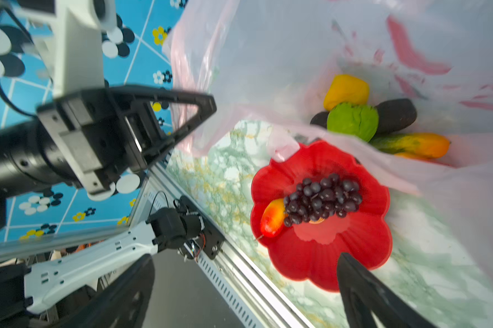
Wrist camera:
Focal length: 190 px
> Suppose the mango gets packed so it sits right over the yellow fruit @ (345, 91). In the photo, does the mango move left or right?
left
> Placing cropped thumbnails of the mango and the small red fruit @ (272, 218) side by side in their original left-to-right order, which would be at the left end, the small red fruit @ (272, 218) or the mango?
the small red fruit
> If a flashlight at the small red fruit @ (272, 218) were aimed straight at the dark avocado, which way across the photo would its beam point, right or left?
right
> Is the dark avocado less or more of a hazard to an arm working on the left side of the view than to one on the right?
less
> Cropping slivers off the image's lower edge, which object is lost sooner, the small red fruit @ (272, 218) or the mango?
the small red fruit
